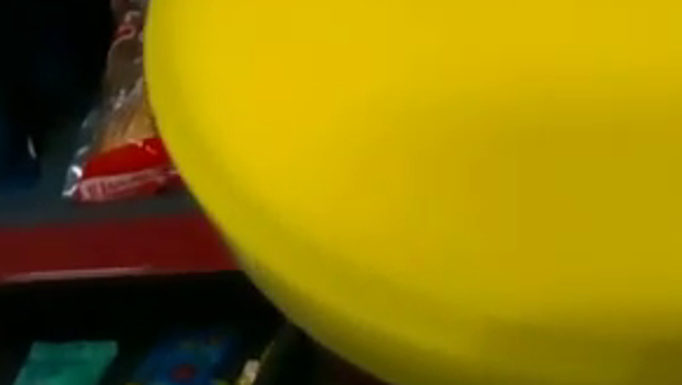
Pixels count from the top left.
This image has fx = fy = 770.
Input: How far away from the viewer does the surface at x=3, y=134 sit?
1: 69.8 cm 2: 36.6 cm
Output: 1
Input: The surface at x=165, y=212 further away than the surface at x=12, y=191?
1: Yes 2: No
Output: 2
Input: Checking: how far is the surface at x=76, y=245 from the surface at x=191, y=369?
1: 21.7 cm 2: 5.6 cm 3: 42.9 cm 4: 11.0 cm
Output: 3
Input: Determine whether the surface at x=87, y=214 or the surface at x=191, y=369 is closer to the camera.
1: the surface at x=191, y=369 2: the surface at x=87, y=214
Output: 2
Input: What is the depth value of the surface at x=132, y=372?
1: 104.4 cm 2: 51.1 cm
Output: 1
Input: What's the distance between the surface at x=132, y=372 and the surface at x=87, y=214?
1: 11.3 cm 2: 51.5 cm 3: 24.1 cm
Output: 2
